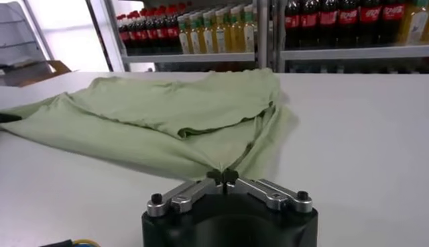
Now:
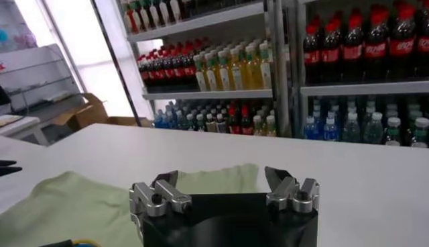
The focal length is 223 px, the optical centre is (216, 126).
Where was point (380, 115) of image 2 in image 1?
hidden
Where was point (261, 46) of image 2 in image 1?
[245, 8]
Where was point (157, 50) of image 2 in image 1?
[139, 11]
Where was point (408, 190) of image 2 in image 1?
[370, 95]
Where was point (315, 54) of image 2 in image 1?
[295, 18]
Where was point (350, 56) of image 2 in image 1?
[327, 21]
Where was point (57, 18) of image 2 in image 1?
out of view
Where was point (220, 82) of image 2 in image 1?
[203, 45]
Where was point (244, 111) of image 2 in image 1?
hidden
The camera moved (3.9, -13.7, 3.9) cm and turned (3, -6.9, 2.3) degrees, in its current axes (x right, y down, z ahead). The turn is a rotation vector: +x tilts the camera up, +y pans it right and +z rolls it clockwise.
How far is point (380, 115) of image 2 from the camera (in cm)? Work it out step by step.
Same point in image 1: hidden, so can't triangulate
Depth ≈ 84.6 cm
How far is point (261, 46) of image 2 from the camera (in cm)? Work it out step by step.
Same point in image 1: (245, 8)
Lens distortion: small
With the camera's turn undone = (245, 8) rotated by (-3, 6.9, -2.3) degrees = (267, 19)
Parallax in y = 19 − 46 = -27 px
Pixels from centre = 19 − 126 = -107 px
Depth = (focal length × move down − pixels from centre × move ahead) ÷ parallax = (223 × (-13.7) − (-107) × 3.9) ÷ (-27) = (-3055.1 − (-417.3)) ÷ (-27) = -2637.8 ÷ (-27) = 97.7 cm
